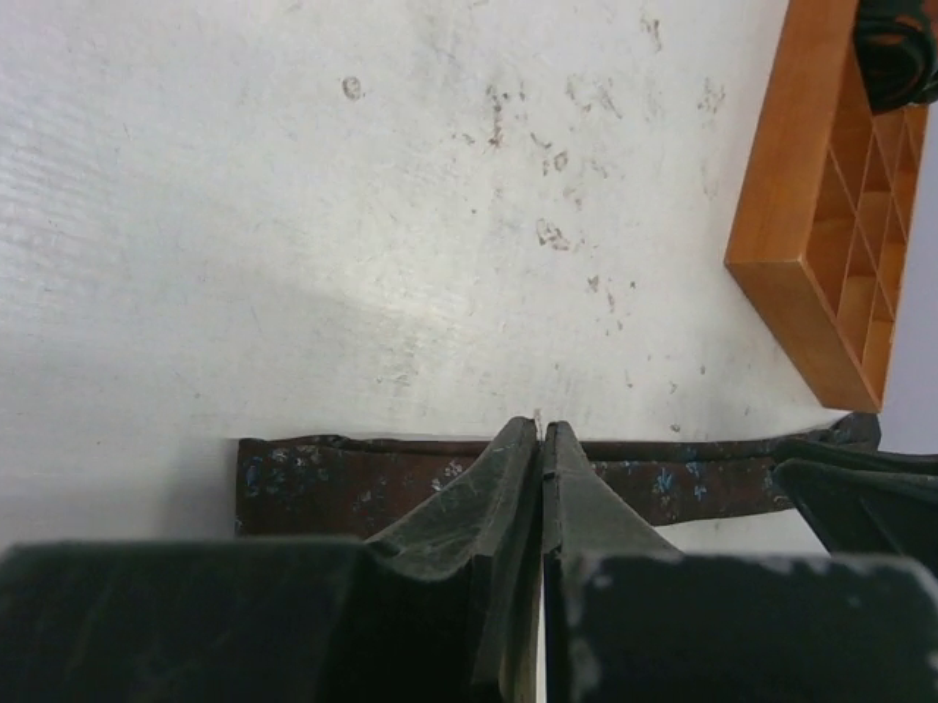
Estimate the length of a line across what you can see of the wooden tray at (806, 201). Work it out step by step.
Physical size ≈ 23.1 cm
Edge pixels: (798, 367), (851, 45)
Size in pixels = √((851 − 798)² + (367 − 45)²) = 326 px
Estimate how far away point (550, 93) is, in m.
0.259
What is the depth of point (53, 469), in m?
0.138
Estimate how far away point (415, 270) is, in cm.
21.2
